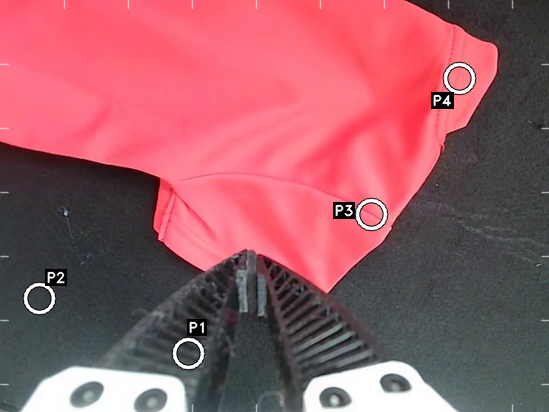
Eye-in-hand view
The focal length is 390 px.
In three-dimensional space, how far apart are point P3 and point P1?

Approximately 17.5 centimeters

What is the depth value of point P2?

Approximately 27.1 centimeters

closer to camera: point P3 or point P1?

Point P1

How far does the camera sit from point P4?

Approximately 23.9 centimeters

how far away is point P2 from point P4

Approximately 31.1 centimeters

